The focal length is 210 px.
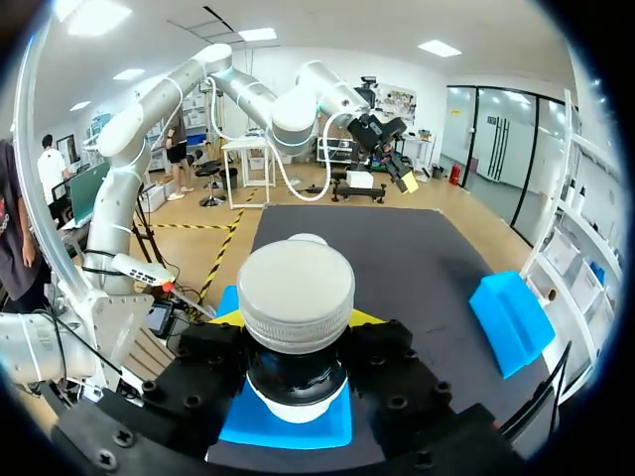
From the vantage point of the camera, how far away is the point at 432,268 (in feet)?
1.489

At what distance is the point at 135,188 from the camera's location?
38.9 cm

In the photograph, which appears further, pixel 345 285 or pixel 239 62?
pixel 239 62

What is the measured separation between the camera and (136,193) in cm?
39.9

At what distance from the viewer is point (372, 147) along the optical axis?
38.2 centimetres

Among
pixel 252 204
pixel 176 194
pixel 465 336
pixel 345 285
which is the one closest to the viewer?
pixel 345 285

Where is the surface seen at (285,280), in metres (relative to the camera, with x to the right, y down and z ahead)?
(-0.008, 0.017, 0.074)

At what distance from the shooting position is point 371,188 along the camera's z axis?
2.473m

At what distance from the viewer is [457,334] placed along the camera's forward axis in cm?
28.9

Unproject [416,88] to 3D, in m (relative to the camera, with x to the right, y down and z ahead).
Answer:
(2.375, -3.114, 3.288)

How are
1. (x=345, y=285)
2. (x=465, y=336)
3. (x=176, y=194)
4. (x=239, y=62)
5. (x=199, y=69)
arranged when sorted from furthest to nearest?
(x=239, y=62)
(x=176, y=194)
(x=199, y=69)
(x=465, y=336)
(x=345, y=285)

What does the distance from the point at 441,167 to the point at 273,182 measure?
3554 millimetres

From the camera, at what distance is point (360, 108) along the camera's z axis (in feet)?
1.221

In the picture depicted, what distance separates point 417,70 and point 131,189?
5.156 metres

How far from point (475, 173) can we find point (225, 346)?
16.113 feet

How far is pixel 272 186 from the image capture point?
2.881 metres

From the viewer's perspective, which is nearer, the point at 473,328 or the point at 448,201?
the point at 473,328

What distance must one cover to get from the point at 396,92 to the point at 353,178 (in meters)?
2.761

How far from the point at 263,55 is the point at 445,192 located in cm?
433.1

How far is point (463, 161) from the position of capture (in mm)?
3425

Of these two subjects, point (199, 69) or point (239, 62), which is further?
point (239, 62)

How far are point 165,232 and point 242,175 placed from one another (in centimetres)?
153.2

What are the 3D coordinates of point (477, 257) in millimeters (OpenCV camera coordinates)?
(522, 76, 480)
